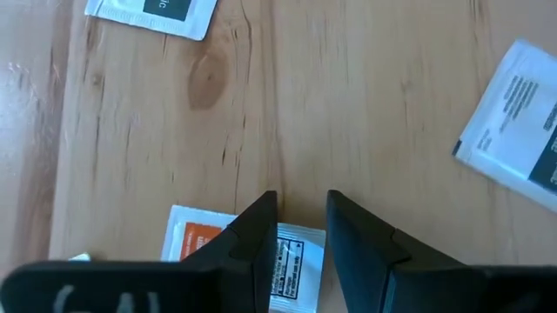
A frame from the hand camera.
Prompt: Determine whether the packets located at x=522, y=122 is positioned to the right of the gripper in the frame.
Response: Yes.

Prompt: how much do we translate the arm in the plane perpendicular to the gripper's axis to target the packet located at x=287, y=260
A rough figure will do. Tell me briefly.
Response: 1 centimeter to the left and 2 centimeters down.

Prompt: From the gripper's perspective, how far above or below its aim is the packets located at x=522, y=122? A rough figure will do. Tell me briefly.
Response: 3 centimeters up relative to the gripper axis.

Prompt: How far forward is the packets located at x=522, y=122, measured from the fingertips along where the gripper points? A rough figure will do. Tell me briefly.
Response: Approx. 1 centimeter.

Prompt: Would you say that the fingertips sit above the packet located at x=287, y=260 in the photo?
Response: Yes.

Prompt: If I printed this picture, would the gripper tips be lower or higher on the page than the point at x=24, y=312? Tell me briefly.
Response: The gripper tips are higher in the picture.

